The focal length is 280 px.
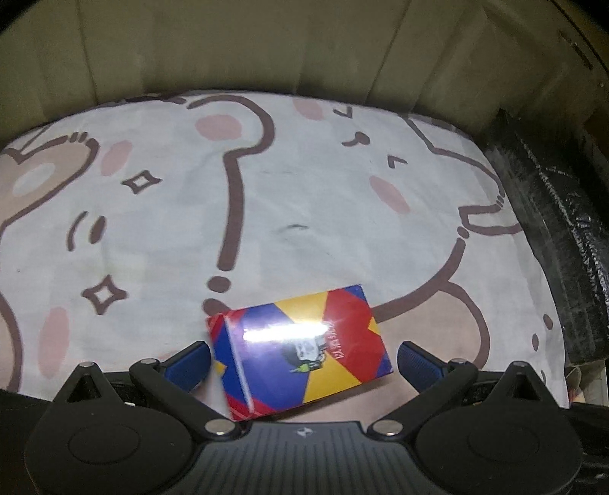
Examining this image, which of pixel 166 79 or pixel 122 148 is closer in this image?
pixel 122 148

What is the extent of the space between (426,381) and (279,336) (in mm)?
79

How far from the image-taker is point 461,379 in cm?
7.9

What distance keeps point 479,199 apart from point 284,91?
26.9 centimetres

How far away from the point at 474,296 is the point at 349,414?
0.495ft

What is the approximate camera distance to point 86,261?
16.4 centimetres

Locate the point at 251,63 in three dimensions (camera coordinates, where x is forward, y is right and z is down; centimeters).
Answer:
(25.5, -5.8, -24.3)

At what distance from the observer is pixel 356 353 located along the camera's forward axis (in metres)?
0.155

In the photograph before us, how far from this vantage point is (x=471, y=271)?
229 millimetres

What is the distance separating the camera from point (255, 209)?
8.21 inches

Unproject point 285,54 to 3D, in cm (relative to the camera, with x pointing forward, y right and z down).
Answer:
(24.9, -2.0, -25.1)

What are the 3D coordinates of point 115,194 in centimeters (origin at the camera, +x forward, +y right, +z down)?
(19.3, -15.7, -6.9)

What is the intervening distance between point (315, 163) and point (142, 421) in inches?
9.41

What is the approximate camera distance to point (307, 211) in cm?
21.7

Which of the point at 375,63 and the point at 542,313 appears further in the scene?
the point at 375,63

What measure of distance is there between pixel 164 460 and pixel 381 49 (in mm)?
381

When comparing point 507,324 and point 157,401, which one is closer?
point 157,401

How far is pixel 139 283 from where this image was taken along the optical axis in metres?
0.166

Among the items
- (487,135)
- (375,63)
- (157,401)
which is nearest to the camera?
(157,401)

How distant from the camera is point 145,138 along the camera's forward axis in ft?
0.734

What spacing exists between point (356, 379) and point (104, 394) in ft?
0.406

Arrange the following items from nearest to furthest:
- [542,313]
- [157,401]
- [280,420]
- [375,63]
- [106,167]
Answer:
1. [157,401]
2. [280,420]
3. [106,167]
4. [542,313]
5. [375,63]

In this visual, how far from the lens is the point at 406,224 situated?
23.5 centimetres
